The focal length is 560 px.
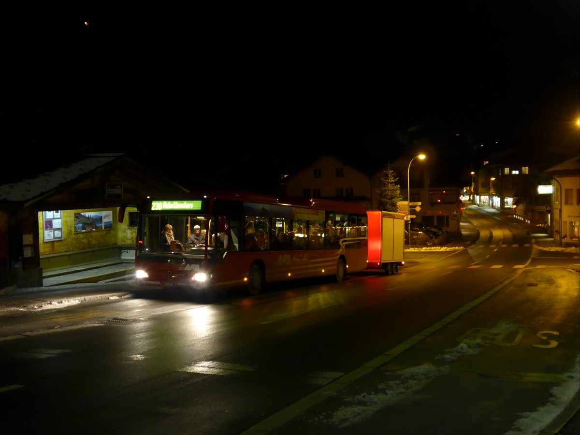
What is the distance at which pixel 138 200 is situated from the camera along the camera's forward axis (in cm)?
2319

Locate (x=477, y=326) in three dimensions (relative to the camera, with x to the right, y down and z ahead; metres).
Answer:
(3.98, 2.30, 11.95)

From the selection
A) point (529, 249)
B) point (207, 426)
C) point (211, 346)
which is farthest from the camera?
point (529, 249)

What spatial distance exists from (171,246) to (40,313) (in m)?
3.79

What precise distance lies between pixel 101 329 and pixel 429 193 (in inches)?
2740

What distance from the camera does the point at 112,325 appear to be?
11.4m

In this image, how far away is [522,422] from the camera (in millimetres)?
5816

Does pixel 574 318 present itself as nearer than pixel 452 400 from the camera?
No

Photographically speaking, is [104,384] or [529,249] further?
[529,249]

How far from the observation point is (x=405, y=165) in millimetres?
74000

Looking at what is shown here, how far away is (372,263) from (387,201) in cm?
3141

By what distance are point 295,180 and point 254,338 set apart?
6492 centimetres

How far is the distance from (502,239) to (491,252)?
18.6 m

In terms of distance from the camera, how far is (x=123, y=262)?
23703 millimetres

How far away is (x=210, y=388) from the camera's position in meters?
6.90

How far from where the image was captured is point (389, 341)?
33.4 feet

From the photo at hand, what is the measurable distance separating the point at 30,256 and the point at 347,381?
13.1 metres

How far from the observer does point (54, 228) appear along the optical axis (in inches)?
820

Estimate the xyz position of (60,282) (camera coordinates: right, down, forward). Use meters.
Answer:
(-7.53, 2.15, 18.45)

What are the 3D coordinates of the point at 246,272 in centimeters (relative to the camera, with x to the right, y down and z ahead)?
(-128, 162, 1661)

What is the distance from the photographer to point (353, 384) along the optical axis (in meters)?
7.21

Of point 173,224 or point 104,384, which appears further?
point 173,224

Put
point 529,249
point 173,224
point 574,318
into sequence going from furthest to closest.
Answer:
point 529,249 > point 173,224 > point 574,318
